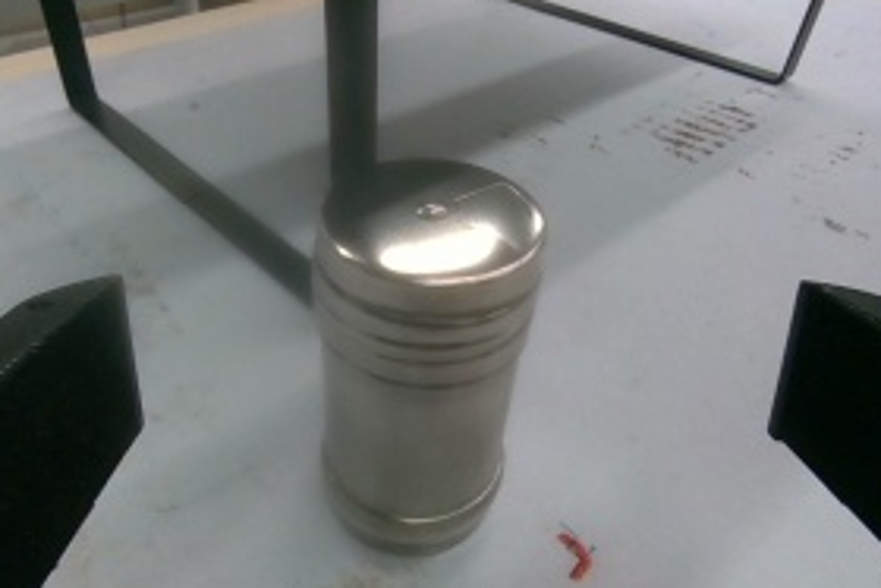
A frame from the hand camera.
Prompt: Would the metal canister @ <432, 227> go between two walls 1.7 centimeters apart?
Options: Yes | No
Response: No

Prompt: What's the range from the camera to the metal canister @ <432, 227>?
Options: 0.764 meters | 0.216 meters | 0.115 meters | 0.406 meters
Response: 0.115 meters

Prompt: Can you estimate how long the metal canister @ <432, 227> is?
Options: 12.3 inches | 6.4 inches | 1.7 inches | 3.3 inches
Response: 3.3 inches

